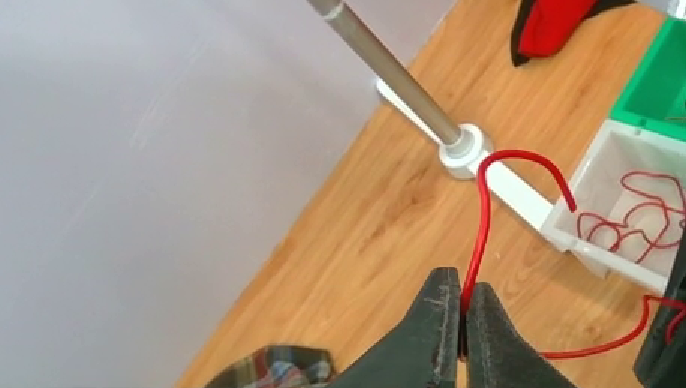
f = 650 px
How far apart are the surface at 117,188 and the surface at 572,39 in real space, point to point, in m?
0.523 m.
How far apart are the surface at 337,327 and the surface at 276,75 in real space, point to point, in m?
0.297 m.
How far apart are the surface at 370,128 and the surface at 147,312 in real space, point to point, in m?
0.351 m.
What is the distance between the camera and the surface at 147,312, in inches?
32.2 in.
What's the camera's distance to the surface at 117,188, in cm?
73.7 cm.
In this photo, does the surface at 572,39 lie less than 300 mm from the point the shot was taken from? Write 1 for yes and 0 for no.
0
